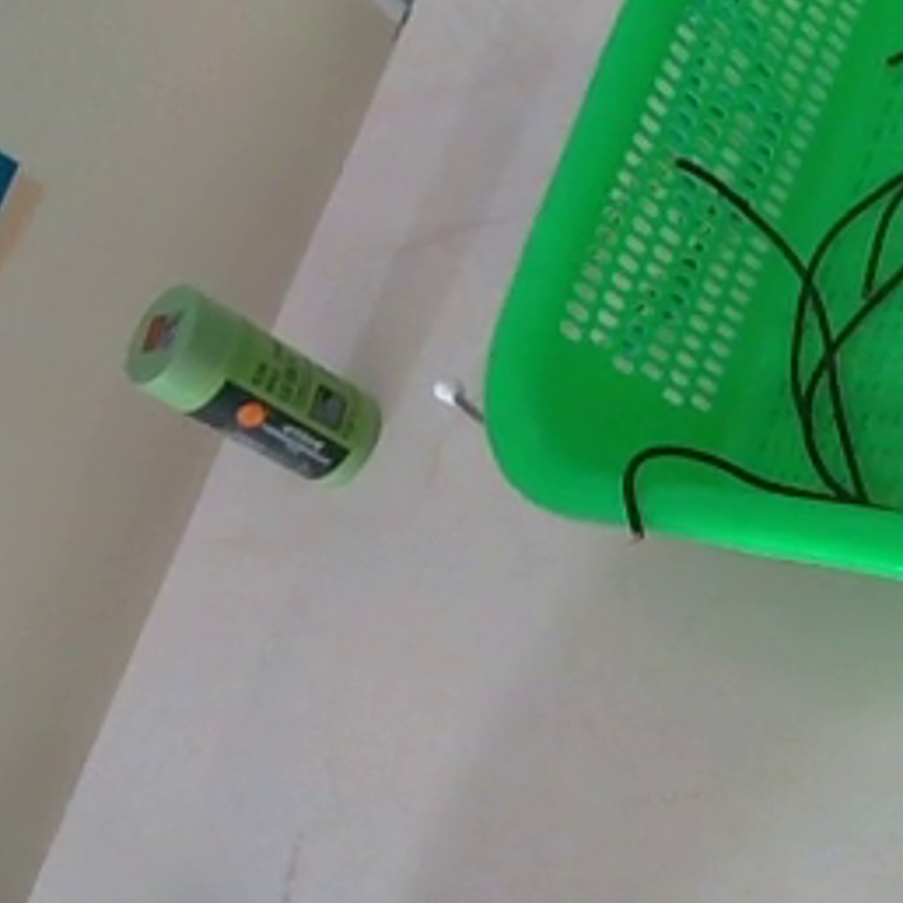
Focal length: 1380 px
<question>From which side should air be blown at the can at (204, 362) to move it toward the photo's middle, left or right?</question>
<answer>Left.</answer>
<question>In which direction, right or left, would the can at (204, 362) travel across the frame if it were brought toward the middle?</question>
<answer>Right.</answer>
